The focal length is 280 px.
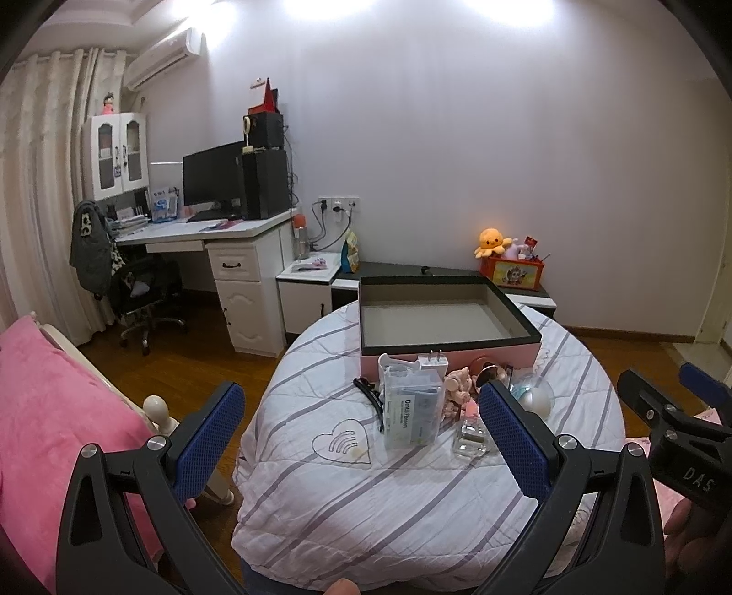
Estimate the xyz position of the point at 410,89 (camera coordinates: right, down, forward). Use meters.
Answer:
(0.274, -1.135, 1.188)

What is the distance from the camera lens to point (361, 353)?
14.50 inches

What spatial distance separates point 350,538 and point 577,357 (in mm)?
459

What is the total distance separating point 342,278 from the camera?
146.3 cm

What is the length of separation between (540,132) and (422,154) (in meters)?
0.728

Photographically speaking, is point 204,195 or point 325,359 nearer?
point 325,359

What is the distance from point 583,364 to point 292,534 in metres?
0.504

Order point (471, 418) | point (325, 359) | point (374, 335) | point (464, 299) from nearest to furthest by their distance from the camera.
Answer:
point (471, 418)
point (325, 359)
point (374, 335)
point (464, 299)

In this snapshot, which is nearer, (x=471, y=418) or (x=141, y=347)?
(x=471, y=418)

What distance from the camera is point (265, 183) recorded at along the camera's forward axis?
1294 millimetres

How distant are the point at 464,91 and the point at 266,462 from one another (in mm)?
1699

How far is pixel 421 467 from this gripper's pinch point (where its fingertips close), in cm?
20.0

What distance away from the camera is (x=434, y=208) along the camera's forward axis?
1468 millimetres

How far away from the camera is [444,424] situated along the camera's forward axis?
0.307 metres

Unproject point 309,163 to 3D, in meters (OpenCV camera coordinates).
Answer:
(-0.288, -0.799, 1.486)

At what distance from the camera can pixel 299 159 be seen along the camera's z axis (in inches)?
58.41

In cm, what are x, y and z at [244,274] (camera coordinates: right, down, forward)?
(-55.4, -12.5, 127.9)

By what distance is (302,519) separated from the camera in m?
0.217

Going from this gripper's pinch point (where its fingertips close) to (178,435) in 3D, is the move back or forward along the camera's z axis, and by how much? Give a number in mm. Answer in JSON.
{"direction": "back", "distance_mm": 64}

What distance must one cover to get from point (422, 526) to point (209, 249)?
1399mm

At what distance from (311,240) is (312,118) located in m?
0.746

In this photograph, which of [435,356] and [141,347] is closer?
[435,356]

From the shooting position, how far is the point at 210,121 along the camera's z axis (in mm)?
1451

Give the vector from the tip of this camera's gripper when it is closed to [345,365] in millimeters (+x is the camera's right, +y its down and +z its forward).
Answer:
(-20, 61, 277)

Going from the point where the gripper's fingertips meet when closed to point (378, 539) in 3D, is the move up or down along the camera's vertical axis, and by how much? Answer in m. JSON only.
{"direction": "down", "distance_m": 0.182}

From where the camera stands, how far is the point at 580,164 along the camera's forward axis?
1118mm

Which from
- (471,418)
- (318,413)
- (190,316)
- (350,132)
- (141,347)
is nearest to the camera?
(471,418)
